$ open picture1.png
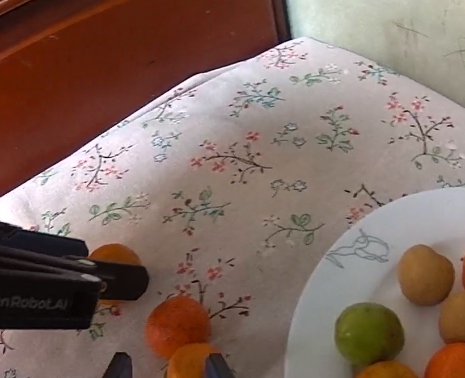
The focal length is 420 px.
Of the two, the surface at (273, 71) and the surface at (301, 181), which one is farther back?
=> the surface at (273, 71)
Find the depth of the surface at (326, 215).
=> around 251 mm
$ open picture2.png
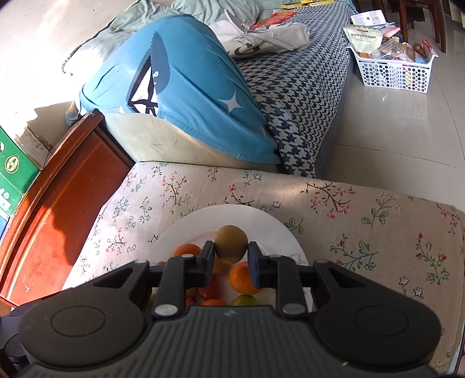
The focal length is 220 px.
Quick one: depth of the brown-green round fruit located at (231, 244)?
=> around 131 mm
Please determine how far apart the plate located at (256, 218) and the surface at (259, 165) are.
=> around 98 mm
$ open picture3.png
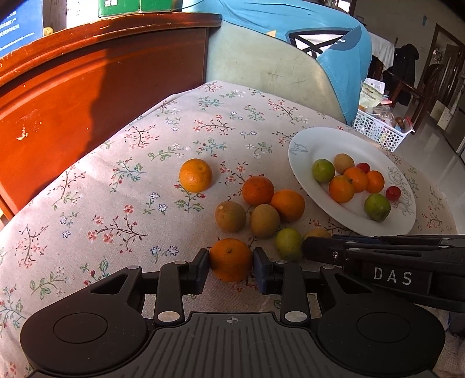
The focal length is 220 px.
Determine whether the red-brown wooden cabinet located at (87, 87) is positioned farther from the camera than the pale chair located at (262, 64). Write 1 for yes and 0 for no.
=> 0
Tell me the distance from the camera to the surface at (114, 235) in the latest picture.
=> around 175 mm
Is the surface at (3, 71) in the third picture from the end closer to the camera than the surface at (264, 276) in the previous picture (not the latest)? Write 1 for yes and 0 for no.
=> 0
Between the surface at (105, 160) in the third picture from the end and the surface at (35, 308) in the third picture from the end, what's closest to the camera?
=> the surface at (35, 308) in the third picture from the end
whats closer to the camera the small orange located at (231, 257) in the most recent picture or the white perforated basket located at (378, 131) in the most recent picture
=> the small orange
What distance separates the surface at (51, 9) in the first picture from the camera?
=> around 291 mm
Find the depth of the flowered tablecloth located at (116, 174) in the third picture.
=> around 223 mm
